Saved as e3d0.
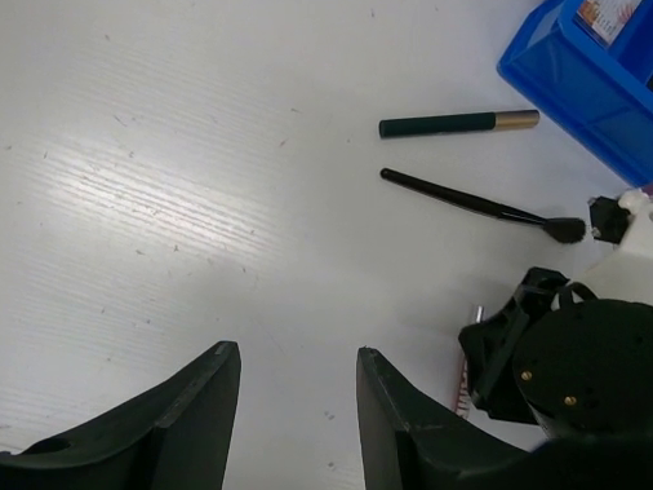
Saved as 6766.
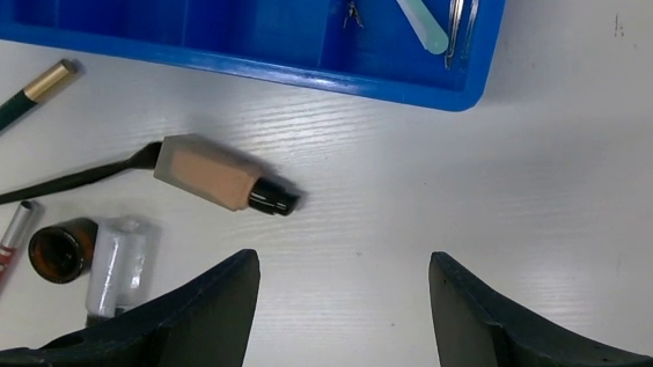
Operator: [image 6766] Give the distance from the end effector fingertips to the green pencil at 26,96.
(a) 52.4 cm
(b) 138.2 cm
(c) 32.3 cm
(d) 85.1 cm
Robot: (c) 32.3 cm
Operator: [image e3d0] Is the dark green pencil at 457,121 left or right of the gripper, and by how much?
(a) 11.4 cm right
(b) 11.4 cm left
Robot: (a) 11.4 cm right
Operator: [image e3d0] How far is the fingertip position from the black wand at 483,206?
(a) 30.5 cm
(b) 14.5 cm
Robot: (a) 30.5 cm
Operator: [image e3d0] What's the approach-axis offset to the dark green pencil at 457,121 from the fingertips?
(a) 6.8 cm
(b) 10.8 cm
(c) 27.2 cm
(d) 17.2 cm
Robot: (c) 27.2 cm
